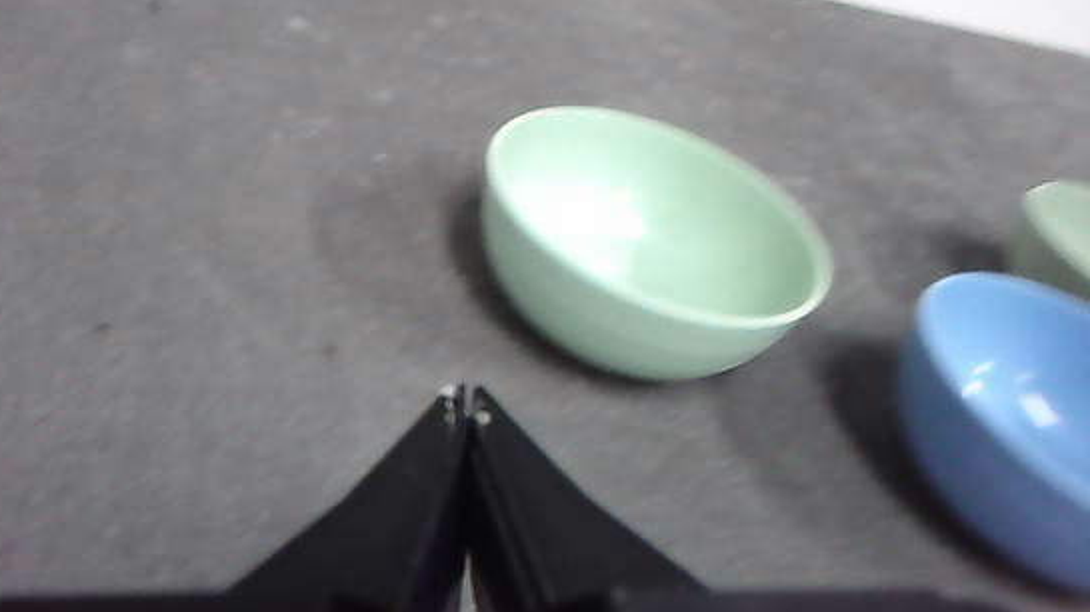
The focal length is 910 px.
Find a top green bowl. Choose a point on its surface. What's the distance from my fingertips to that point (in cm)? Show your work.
Where the fingertips would meet: pixel (464, 418), depth ≈ 13.3 cm
Top green bowl: pixel (647, 249), depth ≈ 40.4 cm
Ahead = object depth - fingertip depth = 40.4 - 13.3 = 27.1 cm
Right of the fingertips ≈ 8.1 cm
Down from the fingertips ≈ -2.1 cm
Total distance = √(ahead² + right² + down²) = √(27.1² + 8.1² + (-2.1)²) = 28.4 cm
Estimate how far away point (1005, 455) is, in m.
0.299
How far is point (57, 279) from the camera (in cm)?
30.7
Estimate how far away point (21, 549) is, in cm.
22.9
